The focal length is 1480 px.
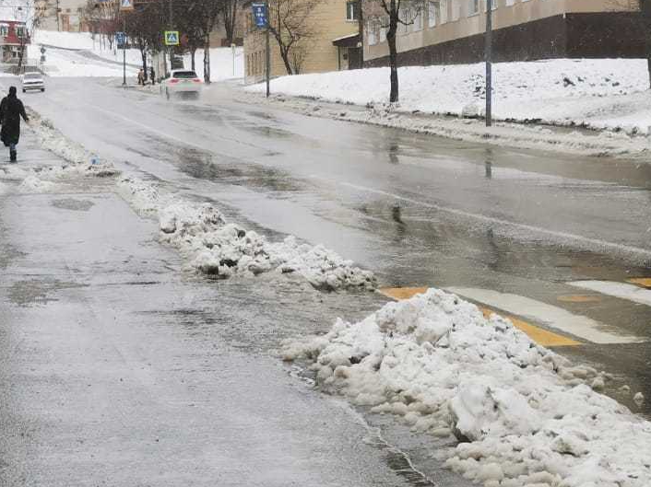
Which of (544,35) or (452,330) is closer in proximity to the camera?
(452,330)

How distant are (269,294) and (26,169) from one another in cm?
1596

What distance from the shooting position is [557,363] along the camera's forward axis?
25.0 ft

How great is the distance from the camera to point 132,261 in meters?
13.0

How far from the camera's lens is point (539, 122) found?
4242 centimetres

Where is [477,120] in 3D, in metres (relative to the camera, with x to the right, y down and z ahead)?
(4.66, -3.80, 46.08)

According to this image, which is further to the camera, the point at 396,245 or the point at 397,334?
the point at 396,245

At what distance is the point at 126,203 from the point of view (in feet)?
62.7

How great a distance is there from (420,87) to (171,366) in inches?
2101

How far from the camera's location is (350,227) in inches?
639

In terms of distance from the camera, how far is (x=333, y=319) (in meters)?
9.69

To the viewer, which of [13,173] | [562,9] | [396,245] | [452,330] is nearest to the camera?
[452,330]

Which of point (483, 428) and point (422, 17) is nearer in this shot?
point (483, 428)

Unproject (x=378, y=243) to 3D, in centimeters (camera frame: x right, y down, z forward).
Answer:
(52, 0, 1468)

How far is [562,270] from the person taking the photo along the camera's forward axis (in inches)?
489

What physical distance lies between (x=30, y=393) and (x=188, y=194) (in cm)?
1403

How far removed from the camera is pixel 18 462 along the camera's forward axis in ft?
19.3

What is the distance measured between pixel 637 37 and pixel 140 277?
152 feet

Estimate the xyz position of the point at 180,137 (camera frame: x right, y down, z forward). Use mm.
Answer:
(-3689, -2695, 37627)

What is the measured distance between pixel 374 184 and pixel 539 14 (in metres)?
38.2

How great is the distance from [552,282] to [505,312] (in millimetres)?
1732

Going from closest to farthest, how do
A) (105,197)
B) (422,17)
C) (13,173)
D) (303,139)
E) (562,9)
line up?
(105,197) → (13,173) → (303,139) → (562,9) → (422,17)

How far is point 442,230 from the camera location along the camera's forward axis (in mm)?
15830
